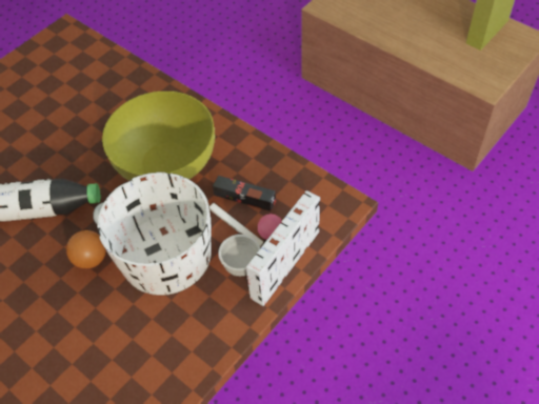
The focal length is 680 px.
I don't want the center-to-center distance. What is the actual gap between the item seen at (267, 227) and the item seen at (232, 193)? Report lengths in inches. 0.9 in
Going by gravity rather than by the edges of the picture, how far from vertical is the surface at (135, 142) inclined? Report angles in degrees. 50 degrees
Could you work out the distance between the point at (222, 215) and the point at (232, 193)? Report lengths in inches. 1.5 in
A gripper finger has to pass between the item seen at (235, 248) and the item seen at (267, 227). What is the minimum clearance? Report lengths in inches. 0.6 in
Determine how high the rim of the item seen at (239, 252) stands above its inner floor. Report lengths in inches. 0.8 in
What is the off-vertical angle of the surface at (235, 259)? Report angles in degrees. 90 degrees
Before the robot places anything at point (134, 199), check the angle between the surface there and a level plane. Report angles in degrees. 85 degrees
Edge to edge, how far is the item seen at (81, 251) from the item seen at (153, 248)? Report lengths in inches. 0.5 in
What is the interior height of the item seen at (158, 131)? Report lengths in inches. 3.0 in
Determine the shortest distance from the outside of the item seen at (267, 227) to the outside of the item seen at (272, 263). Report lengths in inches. 0.7 in
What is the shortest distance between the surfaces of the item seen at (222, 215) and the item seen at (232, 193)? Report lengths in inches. 0.7 in
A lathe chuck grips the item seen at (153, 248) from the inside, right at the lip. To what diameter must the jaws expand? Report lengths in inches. 6.0 in
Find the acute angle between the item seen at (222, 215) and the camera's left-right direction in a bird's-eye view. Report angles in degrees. 43 degrees
